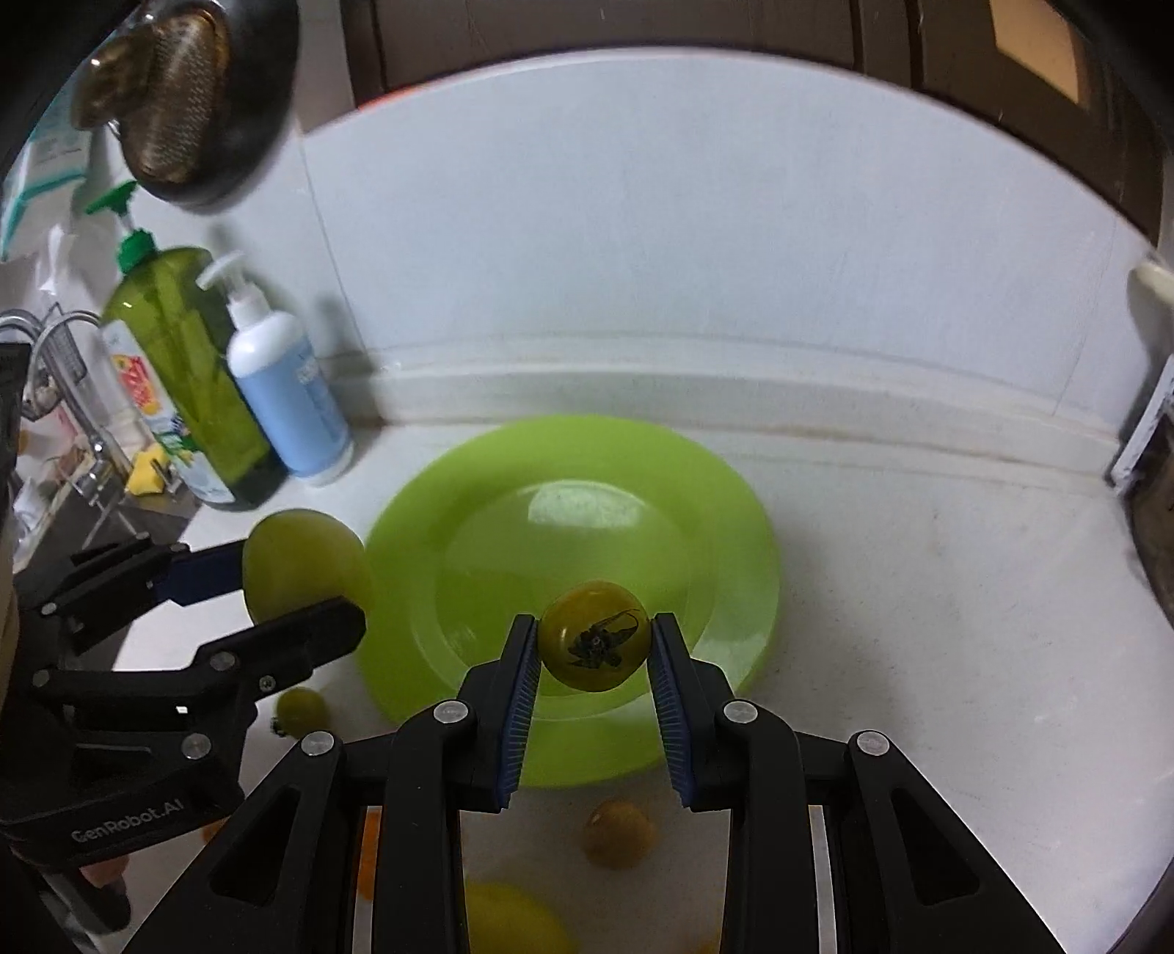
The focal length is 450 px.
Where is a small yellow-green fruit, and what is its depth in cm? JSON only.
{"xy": [593, 634], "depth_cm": 10.6}
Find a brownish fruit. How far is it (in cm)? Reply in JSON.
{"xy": [617, 833], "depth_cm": 13.1}
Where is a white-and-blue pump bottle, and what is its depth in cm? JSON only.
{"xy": [275, 369], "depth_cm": 23.0}
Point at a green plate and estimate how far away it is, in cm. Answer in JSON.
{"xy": [536, 508], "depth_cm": 26.4}
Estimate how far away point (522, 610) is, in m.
0.220
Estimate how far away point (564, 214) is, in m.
0.228
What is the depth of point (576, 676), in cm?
10.5
